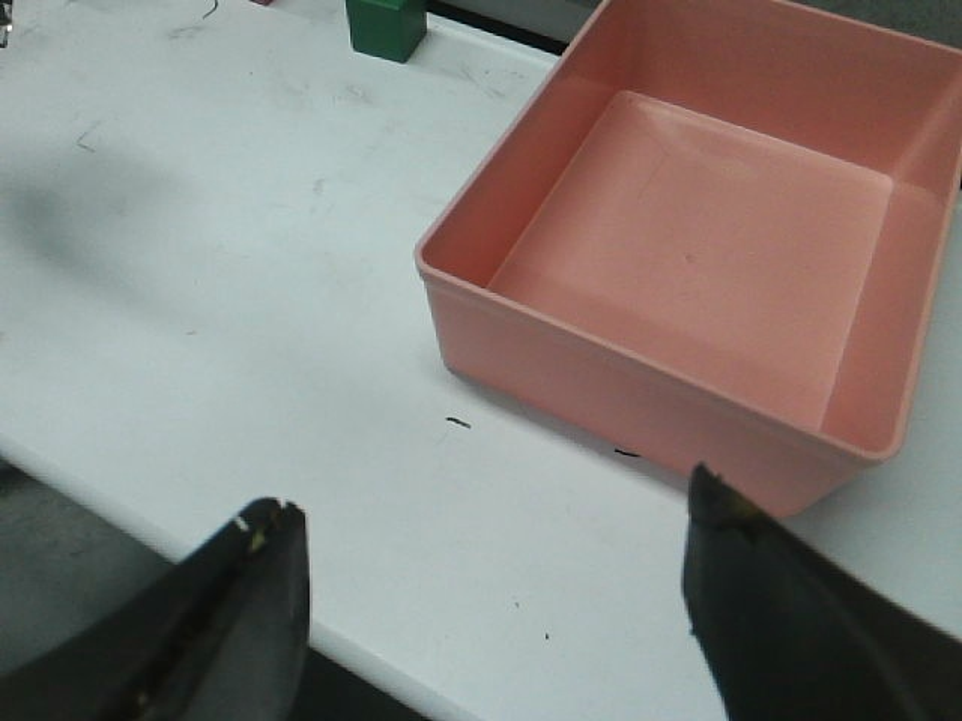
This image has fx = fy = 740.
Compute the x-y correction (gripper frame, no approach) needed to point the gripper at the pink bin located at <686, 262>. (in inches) 5.3 inches right; 2.1 inches down
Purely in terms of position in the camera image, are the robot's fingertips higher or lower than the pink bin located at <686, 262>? lower
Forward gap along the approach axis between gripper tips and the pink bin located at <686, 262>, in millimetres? 389 millimetres
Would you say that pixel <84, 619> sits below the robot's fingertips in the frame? yes
